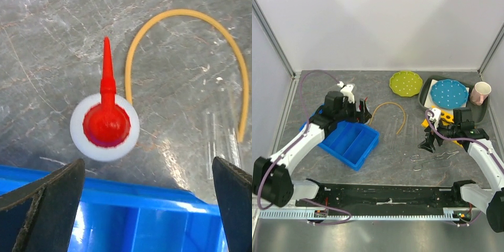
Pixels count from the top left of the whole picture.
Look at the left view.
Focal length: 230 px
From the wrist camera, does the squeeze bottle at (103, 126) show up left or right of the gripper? left
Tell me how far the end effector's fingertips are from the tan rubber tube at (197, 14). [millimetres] 253
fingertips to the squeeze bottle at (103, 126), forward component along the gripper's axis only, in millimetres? 19
